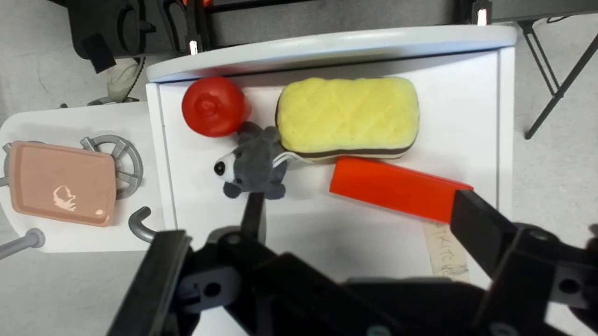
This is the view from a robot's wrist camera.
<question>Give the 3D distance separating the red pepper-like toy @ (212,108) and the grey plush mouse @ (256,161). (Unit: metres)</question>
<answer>0.042 metres</answer>
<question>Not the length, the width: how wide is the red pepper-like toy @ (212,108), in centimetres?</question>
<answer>3.9 centimetres</answer>
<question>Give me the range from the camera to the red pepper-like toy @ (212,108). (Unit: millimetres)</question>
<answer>207 millimetres</answer>
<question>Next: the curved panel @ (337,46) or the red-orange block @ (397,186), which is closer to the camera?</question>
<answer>the curved panel</answer>
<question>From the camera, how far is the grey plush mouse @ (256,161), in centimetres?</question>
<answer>20.5 centimetres</answer>
